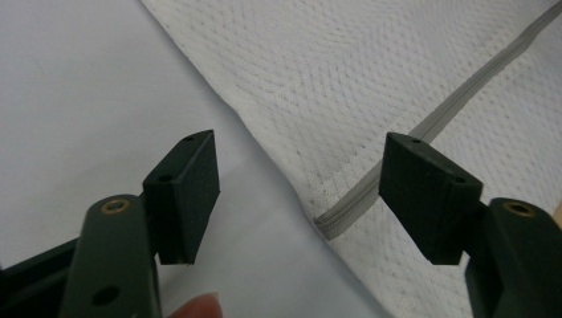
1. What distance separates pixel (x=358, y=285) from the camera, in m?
0.133 meters
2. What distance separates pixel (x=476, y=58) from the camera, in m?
0.196 meters
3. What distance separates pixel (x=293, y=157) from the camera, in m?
0.143 meters
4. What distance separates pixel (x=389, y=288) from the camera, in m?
0.134 meters
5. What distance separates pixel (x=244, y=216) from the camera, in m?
0.130 meters
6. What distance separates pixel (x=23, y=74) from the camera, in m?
0.125 meters
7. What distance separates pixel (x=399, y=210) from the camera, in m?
0.098 meters
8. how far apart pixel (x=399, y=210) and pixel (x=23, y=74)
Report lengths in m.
0.166 meters
